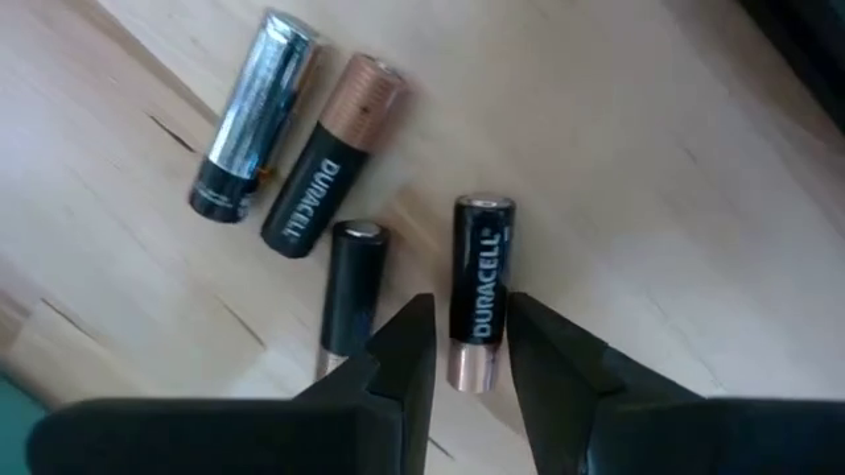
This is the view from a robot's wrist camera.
1. To drop the silver battery at column 254, row 116 out of the shot soonest, which way should the camera pan, right or left?
right
2. Turn the picture a quarter turn clockwise: would the silver battery at column 254, row 116 be below or above the black Duracell battery at column 478, row 284?
above
